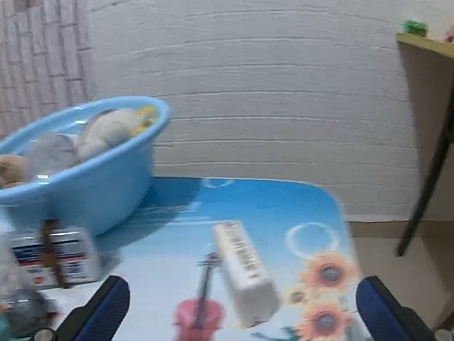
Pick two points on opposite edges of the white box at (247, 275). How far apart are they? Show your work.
Real span: about 7.6 cm
Opposite edges: (228, 220), (264, 322)
Span in the image = sqrt((264 - 228)^2 + (322 - 220)^2) = 108 px
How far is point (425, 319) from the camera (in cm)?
68.5
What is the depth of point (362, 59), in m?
0.633
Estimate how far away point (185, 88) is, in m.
0.741
